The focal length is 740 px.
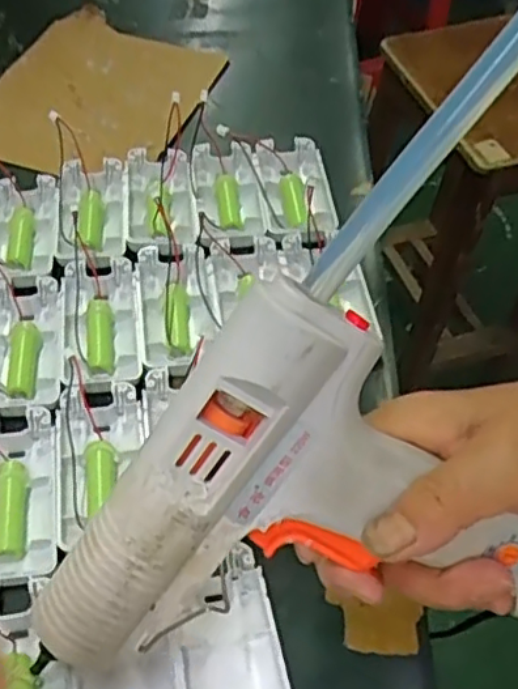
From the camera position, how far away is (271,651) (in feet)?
1.040

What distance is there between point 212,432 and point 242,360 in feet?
0.096

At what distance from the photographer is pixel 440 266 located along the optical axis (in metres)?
1.203

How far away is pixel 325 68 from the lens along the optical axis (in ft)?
1.910

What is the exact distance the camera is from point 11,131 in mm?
532

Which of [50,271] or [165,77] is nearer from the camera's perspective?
[50,271]

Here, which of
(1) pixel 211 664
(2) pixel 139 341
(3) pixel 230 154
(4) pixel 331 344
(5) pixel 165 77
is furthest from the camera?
(5) pixel 165 77

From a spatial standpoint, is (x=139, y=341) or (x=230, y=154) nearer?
(x=139, y=341)

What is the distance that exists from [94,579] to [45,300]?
0.209 metres

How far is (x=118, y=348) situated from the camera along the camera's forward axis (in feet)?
1.354

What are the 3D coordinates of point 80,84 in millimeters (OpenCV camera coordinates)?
(-136, -196, 563)

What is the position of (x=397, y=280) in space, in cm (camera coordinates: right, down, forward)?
(22.0, -10.1, 124.4)

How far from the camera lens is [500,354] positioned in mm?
1271

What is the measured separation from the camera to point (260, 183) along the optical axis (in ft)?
1.608

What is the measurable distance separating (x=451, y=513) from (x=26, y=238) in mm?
318

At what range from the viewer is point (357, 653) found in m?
0.329

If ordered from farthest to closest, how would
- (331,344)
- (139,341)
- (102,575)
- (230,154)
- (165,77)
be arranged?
1. (165,77)
2. (230,154)
3. (139,341)
4. (102,575)
5. (331,344)

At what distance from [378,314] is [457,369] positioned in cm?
83.0

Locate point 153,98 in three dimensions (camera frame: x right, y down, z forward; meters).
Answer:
(-0.078, -0.179, 0.552)

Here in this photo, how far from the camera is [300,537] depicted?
28.3 cm

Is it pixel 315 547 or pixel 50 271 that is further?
pixel 50 271

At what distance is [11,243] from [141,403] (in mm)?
148

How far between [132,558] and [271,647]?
9.4 cm
